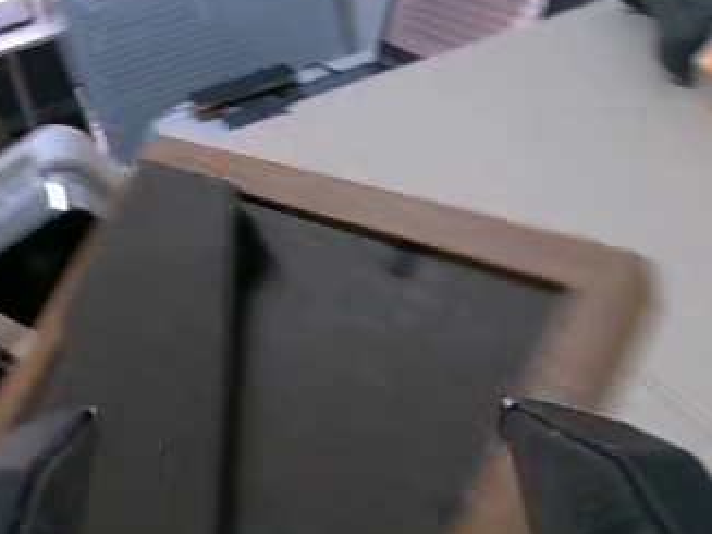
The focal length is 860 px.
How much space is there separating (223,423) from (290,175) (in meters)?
0.056

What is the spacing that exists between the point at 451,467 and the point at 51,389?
8.9 centimetres

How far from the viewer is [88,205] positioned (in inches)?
7.88

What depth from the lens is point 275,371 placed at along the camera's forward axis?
0.165m

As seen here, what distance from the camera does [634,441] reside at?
8.3cm

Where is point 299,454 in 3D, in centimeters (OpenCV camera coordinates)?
(-1.0, 3.4, 15.4)

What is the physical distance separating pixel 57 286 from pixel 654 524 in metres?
0.172

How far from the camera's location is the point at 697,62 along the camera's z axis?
65.4 centimetres

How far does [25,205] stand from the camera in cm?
19.5

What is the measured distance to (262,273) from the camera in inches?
6.96

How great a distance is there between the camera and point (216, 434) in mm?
160

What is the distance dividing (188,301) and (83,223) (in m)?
0.043

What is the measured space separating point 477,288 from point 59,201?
10.0 centimetres

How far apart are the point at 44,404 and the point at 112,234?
0.137ft

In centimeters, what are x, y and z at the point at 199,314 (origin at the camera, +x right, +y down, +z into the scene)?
(-3.2, 1.0, 17.4)

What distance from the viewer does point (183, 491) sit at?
15.4cm

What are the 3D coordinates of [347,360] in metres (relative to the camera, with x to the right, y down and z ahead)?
(-0.002, 0.017, 0.160)

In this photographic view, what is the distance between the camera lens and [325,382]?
16.0 centimetres
